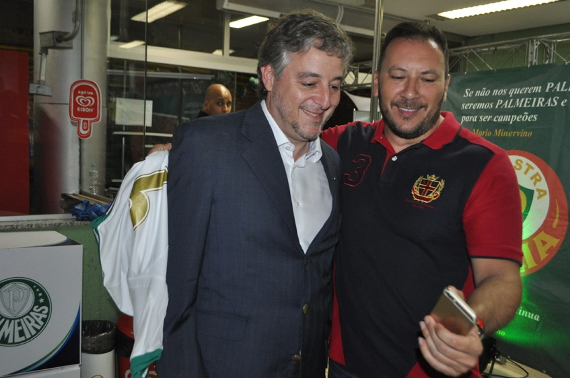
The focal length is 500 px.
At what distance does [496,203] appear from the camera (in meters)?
1.40

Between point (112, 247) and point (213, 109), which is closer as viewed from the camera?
point (112, 247)

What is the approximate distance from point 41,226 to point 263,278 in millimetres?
1632

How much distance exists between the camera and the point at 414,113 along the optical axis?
1567 millimetres

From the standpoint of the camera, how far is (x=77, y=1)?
348 centimetres

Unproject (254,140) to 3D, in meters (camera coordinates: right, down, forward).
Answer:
(-0.08, -0.13, 1.37)

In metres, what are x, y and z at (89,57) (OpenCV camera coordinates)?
(-1.46, -0.98, 3.70)

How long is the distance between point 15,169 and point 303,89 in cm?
312

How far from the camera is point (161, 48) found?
814cm

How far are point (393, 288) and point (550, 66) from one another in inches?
125

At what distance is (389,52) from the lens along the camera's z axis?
164 cm

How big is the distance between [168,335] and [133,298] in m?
0.19

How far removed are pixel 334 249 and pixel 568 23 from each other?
9880mm

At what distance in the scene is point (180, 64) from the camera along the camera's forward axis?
8246mm

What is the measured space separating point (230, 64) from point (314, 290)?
795cm

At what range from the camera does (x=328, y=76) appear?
142cm

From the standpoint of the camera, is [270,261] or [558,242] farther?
[558,242]

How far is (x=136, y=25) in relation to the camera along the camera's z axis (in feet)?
12.7

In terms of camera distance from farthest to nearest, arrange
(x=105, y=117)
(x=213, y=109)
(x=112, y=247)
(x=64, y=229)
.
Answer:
(x=213, y=109), (x=105, y=117), (x=64, y=229), (x=112, y=247)

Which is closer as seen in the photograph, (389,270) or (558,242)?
(389,270)

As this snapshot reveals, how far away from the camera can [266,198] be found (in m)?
1.33

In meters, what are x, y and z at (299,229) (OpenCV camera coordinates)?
(0.04, 0.11, 1.43)

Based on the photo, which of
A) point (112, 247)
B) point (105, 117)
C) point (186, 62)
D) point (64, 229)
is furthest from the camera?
point (186, 62)
